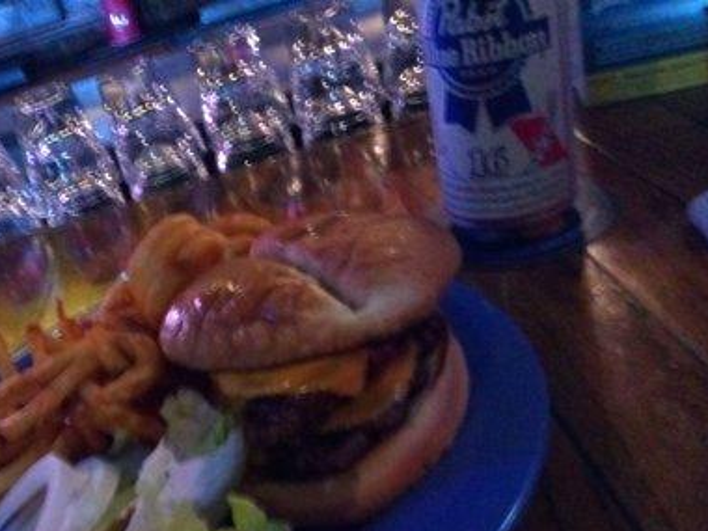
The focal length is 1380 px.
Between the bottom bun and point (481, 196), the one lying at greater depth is point (481, 196).
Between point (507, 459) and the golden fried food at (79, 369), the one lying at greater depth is the golden fried food at (79, 369).
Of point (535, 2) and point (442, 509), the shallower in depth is point (442, 509).
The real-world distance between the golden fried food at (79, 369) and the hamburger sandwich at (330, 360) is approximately 10.6 cm.
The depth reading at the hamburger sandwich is 48.0 cm.
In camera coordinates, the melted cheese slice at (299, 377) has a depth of 47.7 cm.
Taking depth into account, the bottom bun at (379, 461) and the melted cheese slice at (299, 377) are 4.0 cm apart.
